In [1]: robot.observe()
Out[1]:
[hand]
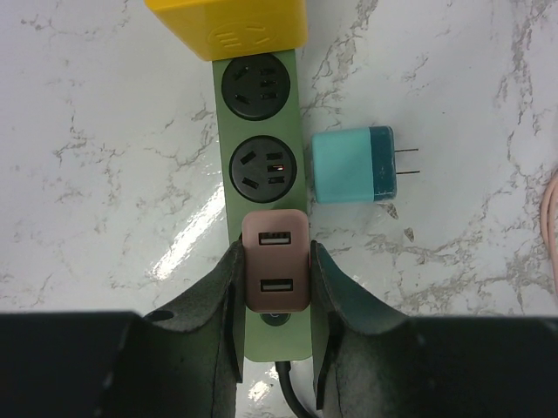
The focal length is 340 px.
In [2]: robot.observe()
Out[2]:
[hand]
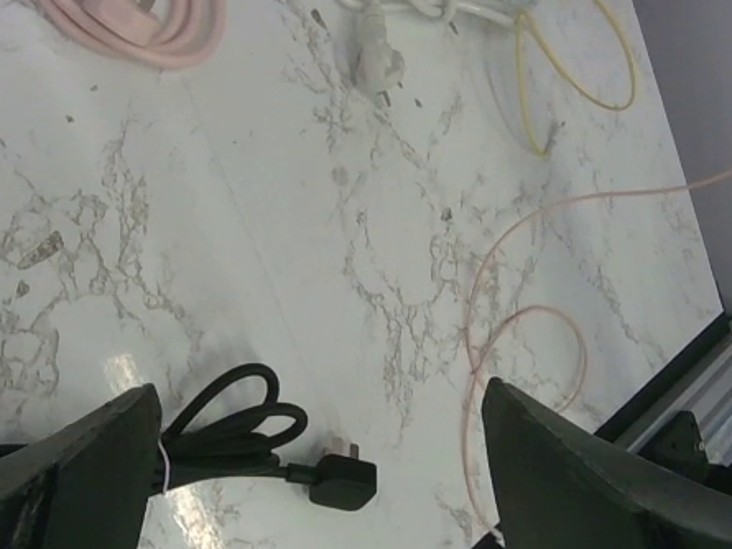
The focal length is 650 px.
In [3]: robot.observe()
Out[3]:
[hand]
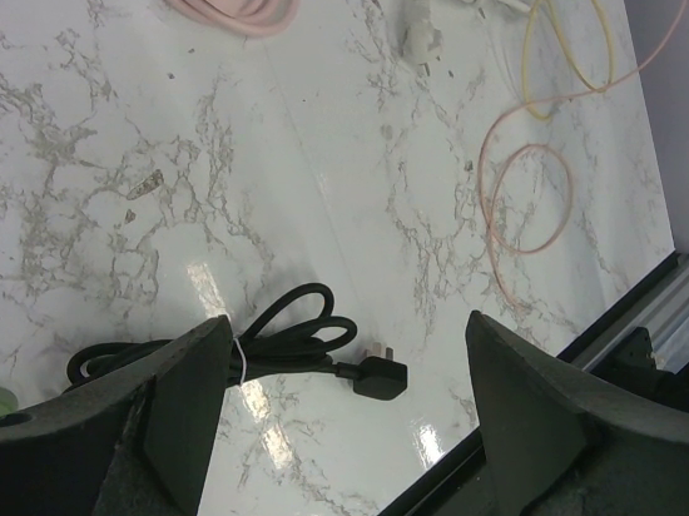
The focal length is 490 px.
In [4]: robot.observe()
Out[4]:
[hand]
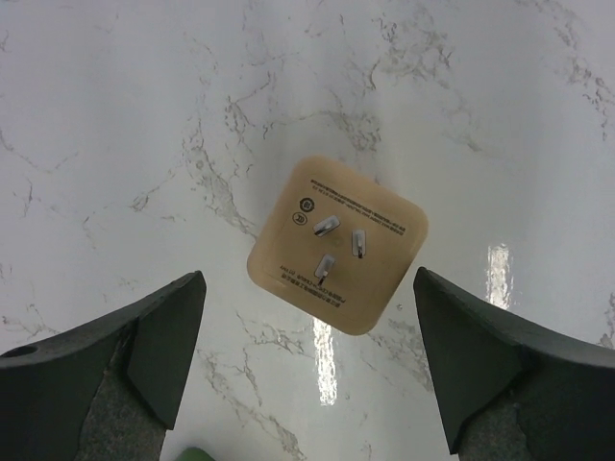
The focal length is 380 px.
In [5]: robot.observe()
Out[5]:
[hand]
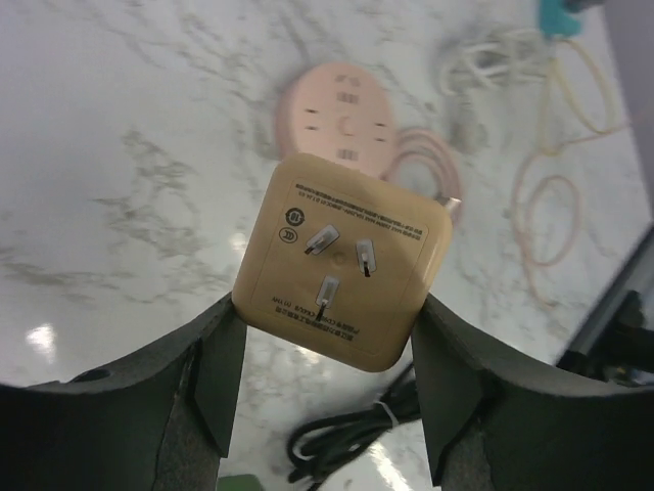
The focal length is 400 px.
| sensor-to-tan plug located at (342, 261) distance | 11.8 cm |
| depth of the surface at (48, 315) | 24.2 cm |
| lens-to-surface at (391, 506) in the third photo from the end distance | 40.0 cm |
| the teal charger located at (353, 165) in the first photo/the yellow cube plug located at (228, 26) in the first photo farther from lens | The teal charger |
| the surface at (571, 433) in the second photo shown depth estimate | 11.2 cm |
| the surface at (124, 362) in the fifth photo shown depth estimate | 8.2 cm |
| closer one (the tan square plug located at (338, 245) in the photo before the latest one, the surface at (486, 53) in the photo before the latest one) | The tan square plug located at (338, 245) in the photo before the latest one |
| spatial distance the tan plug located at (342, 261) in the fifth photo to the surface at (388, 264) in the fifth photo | 1.3 cm |
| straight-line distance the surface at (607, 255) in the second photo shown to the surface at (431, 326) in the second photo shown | 23.2 cm |
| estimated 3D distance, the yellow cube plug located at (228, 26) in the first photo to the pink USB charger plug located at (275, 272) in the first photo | 10.5 cm |
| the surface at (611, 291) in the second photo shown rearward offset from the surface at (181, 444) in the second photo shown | 29.1 cm |
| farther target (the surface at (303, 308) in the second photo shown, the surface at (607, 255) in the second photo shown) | The surface at (607, 255) in the second photo shown |
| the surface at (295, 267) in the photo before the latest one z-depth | 14.5 cm |
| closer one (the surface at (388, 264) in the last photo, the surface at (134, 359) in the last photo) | The surface at (134, 359) in the last photo |
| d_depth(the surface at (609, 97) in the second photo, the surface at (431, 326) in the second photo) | 17.5 cm |
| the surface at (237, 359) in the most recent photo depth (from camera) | 12.2 cm |
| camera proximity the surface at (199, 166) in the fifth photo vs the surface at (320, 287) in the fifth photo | The surface at (320, 287) in the fifth photo |
